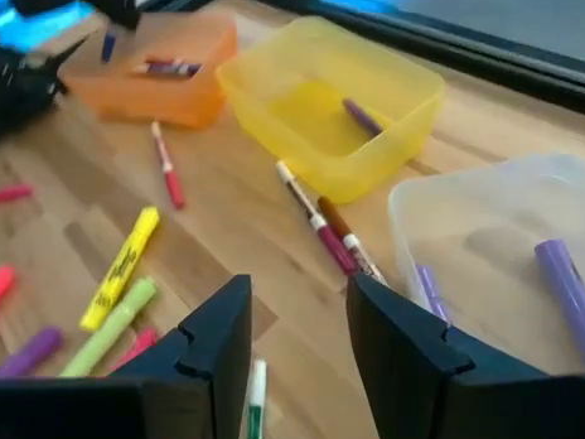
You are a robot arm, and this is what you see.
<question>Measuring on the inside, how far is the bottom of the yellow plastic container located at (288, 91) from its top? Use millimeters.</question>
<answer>63 mm</answer>
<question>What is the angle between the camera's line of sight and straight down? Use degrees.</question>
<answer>37°</answer>
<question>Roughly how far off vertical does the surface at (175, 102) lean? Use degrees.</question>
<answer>6°</answer>
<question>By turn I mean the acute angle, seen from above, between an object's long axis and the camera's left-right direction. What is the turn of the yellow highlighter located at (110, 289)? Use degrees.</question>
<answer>75°</answer>
